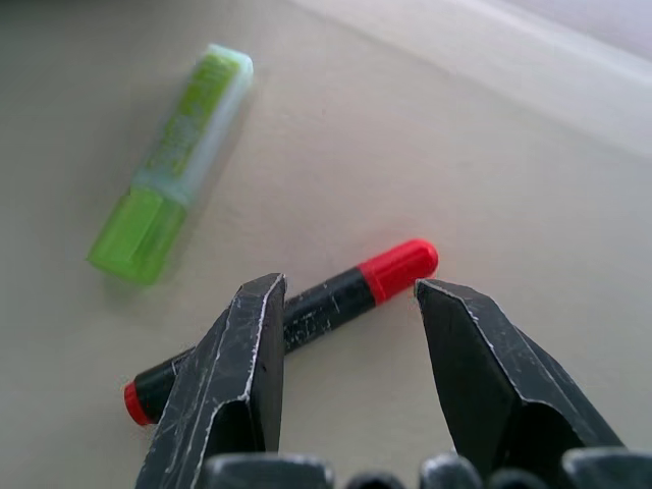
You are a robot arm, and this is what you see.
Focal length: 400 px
1. Determine whether point (253, 146) or the red marker at pixel (336, 301) is closer to the camera.
[A] the red marker at pixel (336, 301)
[B] point (253, 146)
[A]
2. how far away is point (319, 267) from the camera in this shot
[A] 16.6 cm
[B] 11.6 cm
[A]
3. Estimate the distance from the camera to point (294, 108).
[A] 10.0 cm
[B] 5.4 cm
[C] 18.6 cm
[C]
4. I'd like the distance from the camera to point (260, 296).
[A] 2.1 cm
[B] 4.1 cm
[C] 1.1 cm
[D] 7.8 cm
[D]
5. Point (176, 328) or point (503, 32), farther from camera?
[A] point (176, 328)
[B] point (503, 32)
[B]
6. Checking: how far is point (217, 166) from my camera right now?
[A] 11.3 cm
[B] 17.5 cm
[C] 7.3 cm
[D] 4.7 cm
[B]
